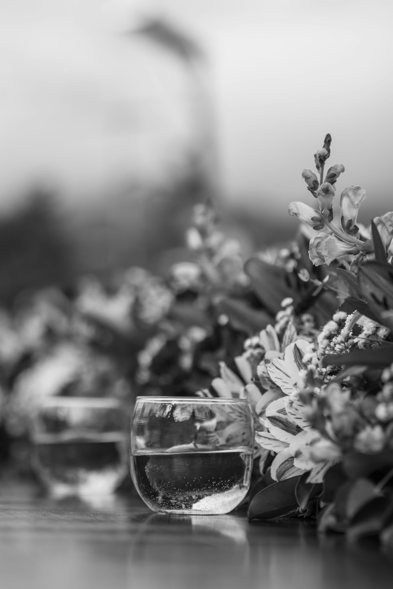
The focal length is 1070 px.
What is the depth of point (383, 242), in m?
0.632
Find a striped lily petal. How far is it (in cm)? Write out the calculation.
Pixel: (289, 366)
Edge pixels: (279, 386), (302, 339)
Size in pixels = √((302 − 279)² + (386 − 339)²) = 52 px
True size ≈ 3.2 cm
Distance = focal length × true size ÷ size in pixels = 1070 × 3.2 ÷ 52 = 65.8 cm
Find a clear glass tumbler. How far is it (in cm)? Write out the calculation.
Pixel: (191, 453)
Edge pixels: (130, 444), (251, 463)
Size in pixels = √((251 − 130)² + (463 − 444)²) = 122 px
True size ≈ 8.0 cm
Distance = focal length × true size ÷ size in pixels = 1070 × 8.0 ÷ 122 = 70.2 cm
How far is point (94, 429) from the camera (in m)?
1.048
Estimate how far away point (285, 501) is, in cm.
67.2
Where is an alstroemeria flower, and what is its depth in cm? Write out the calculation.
Pixel: (294, 446)
Edge pixels: (265, 412), (323, 476)
Size in pixels = √((323 − 265)² + (476 − 412)²) = 86 px
True size ≈ 5.3 cm
Distance = focal length × true size ÷ size in pixels = 1070 × 5.3 ÷ 86 = 65.9 cm
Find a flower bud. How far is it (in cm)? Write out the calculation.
Pixel: (351, 208)
Edge pixels: (348, 234), (354, 186)
Size in pixels = √((354 − 348)² + (234 − 186)²) = 48 px
True size ≈ 2.9 cm
Distance = focal length × true size ÷ size in pixels = 1070 × 2.9 ÷ 48 = 64.6 cm
